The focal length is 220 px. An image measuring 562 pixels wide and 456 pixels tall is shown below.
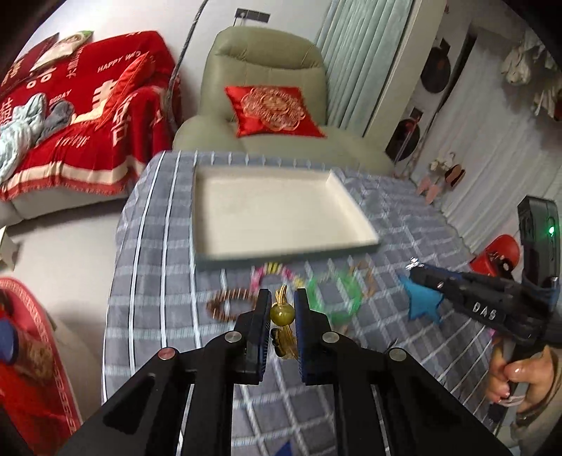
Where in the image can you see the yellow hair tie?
(282, 313)

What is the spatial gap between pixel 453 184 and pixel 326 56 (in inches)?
67.86

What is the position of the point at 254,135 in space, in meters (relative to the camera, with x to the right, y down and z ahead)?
(-0.118, -0.427, 0.811)

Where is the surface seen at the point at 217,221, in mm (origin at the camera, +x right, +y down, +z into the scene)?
(-99, -28, 314)

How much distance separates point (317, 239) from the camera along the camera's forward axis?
0.34 m

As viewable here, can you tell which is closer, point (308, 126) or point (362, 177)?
point (362, 177)

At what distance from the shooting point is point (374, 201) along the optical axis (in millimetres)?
480

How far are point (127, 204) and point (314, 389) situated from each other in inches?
17.76

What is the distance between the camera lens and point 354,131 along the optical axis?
1182mm

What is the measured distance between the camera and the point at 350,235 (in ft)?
1.21

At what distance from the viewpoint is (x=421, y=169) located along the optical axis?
2.08 m

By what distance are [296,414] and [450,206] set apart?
252.0cm

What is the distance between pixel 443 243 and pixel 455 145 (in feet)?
6.82

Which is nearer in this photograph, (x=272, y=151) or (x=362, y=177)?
(x=362, y=177)

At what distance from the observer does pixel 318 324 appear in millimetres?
87

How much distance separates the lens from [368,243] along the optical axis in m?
0.32

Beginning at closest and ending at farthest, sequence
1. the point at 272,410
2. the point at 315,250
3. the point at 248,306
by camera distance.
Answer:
the point at 272,410
the point at 248,306
the point at 315,250

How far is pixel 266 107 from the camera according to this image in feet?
2.76
